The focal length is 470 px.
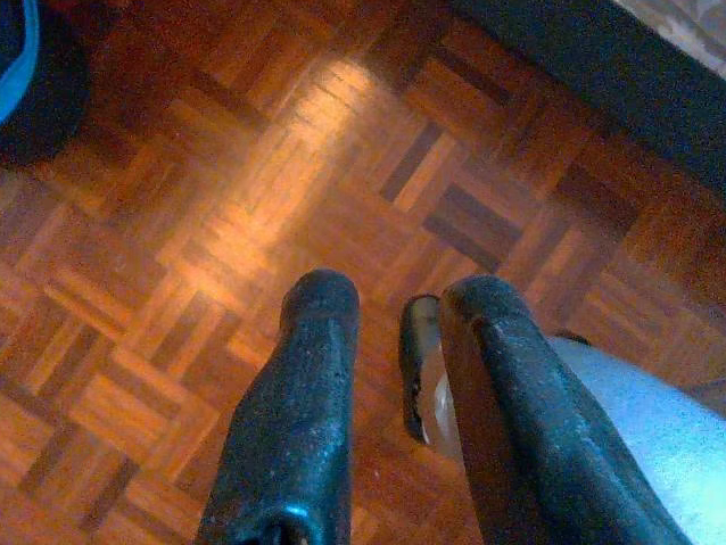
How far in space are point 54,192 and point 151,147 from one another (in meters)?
0.146

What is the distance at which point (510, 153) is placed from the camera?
2.052ft

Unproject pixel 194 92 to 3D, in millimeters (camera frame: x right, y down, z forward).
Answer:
(-228, -242, 611)

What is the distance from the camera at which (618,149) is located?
62.6cm

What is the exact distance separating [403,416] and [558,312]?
26.0 centimetres

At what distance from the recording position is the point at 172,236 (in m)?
0.616

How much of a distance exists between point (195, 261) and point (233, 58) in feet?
0.916

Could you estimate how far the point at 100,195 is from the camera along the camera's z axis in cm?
61.2

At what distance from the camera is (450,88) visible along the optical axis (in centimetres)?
62.0

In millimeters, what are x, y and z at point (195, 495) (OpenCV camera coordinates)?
(-232, 308, 623)

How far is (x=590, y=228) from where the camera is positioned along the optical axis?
0.631m

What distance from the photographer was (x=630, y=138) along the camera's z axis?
2.036 ft

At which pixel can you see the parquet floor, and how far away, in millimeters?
(228, 228), 615 millimeters

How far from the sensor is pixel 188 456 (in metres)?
0.621

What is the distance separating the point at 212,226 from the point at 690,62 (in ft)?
1.808
